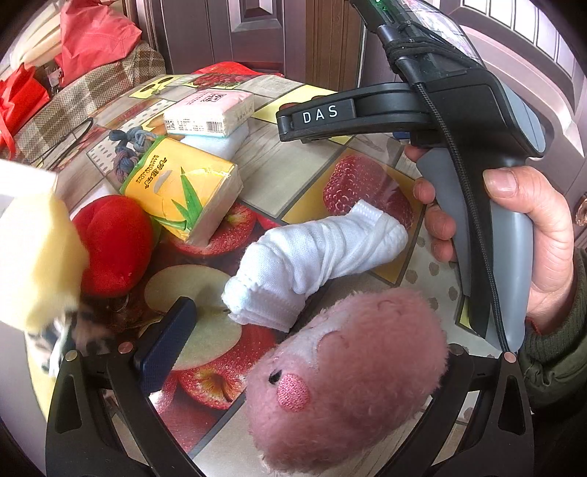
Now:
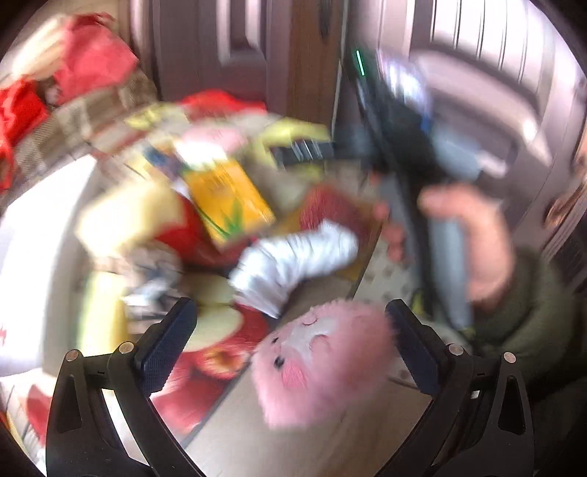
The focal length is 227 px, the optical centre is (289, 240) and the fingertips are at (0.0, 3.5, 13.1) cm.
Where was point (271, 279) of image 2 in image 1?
[282, 284]
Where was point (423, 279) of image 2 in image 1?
[473, 284]
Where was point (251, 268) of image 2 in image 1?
[253, 271]
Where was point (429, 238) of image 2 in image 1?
[492, 231]
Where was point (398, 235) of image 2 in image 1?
[445, 225]
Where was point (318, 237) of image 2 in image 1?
[353, 224]
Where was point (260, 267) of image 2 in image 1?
[266, 269]
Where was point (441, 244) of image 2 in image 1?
[506, 240]
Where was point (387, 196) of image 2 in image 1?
[430, 174]
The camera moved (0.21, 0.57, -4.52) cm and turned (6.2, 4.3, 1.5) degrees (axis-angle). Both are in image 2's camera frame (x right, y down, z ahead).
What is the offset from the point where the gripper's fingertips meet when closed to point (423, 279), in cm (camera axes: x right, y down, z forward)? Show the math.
Match in image 1: (473, 284)
Lens distortion: too large to triangulate
Estimated depth ≈ 13.1 cm
Right of the camera ≈ 8.9 cm
Down from the camera ≈ 2.6 cm
Offset = (right, down, depth) - fingertips = (8.9, 2.6, 13.1) - (0.0, 3.5, 13.1) = (8.9, -0.9, 0.0) cm
If I closed now, would that point be between the fingertips? no
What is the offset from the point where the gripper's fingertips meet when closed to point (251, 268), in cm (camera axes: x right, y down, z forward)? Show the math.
Match in image 1: (253, 271)
Lens distortion: small
Without the rotation = (253, 271) rotated by (-6.2, -4.3, -1.5) degrees = (235, 298)
Parallax in y = 298 - 268 = 30 px
Pixels from centre = 298 - 240 = 58 px
Depth = (focal length × move down - pixels from centre × move ahead) / parallax = (227 × 0.57 - 58 × (-4.52)) / 30 = (129.39 - (-262.16)) / 30 = 391.55 / 30 = 13.1 cm
Right of the camera = (x - centre x) × depth / focal length = (251 - 289) × 13.1 / 227 = -2.2 cm
Down from the camera = (y - centre y) × depth / focal length = (268 - 240) × 13.1 / 227 = 1.6 cm
Offset = (right, down, depth) - fingertips = (-2.2, 1.6, 13.1) - (0.0, 3.5, 13.1) = (-2.2, -1.9, 0.0) cm
If I closed now, would that point be between the fingertips? maybe
